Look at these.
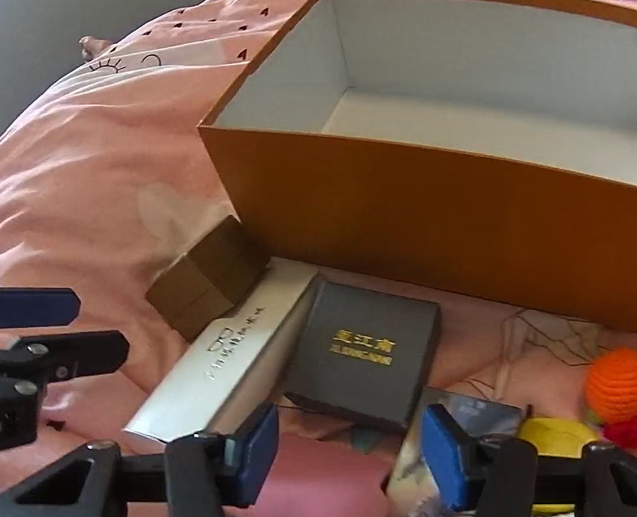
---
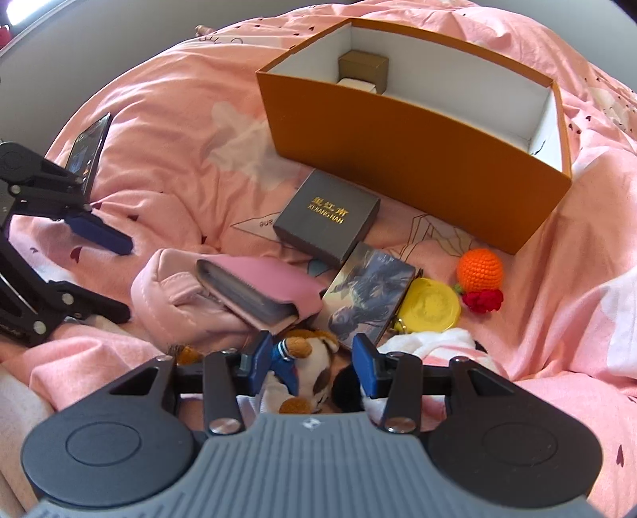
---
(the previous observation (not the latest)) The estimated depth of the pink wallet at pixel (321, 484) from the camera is 24.6 cm.
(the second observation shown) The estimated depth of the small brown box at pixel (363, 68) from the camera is 34.1 cm.
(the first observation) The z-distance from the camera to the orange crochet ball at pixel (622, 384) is 21.0 cm.
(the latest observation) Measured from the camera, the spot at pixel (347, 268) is 25.5 cm away.
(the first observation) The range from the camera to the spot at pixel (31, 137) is 35.2 cm.
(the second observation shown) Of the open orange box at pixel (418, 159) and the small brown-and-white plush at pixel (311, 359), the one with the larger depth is the open orange box.
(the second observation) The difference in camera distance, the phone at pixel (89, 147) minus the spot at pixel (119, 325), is 9.6 cm.
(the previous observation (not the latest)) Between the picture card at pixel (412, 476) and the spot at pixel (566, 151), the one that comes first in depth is the picture card at pixel (412, 476).
